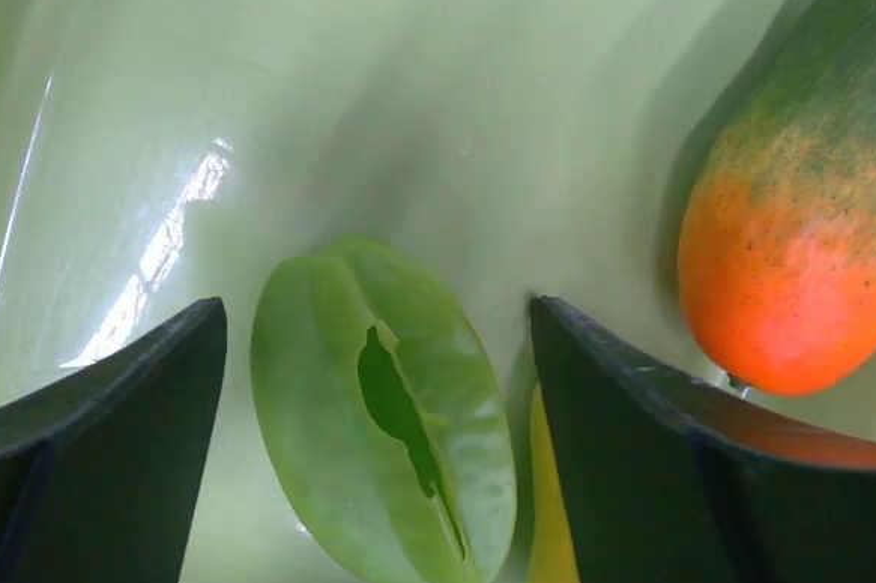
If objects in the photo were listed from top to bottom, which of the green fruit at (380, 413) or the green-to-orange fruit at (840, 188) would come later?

the green fruit

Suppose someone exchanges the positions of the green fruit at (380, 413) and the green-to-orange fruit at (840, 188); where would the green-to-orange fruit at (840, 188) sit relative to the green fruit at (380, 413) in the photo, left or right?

left

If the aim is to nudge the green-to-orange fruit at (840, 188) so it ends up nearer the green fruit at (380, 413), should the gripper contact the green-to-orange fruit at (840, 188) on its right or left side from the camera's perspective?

right

